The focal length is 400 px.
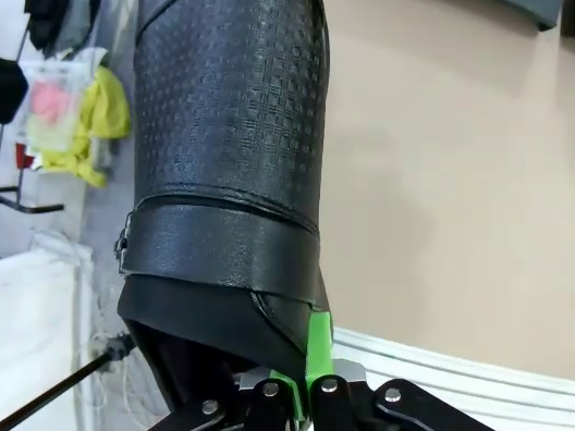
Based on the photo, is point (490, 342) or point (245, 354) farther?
point (490, 342)

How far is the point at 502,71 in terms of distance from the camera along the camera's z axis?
13.03 inches

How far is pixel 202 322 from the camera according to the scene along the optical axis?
10.7 centimetres

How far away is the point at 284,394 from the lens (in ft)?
0.345

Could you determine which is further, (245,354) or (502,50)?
(502,50)

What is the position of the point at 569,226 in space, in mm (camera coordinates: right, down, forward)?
(286, 9, 332)

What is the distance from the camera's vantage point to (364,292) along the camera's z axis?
383 mm

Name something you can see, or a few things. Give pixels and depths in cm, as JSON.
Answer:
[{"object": "black shoe", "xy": [229, 148], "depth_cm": 11.6}]

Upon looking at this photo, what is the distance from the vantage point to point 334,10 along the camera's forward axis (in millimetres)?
358

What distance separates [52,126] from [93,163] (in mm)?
228

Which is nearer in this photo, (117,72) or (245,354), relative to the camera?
(245,354)

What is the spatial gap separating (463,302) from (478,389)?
24.6 centimetres

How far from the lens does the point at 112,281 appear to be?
1.515m

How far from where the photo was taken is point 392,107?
0.358 metres

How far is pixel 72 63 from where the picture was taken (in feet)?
4.089

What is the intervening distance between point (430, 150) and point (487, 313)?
0.575ft

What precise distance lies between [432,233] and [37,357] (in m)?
1.560

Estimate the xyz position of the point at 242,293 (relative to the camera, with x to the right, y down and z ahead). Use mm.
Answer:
(-13, 22, 110)
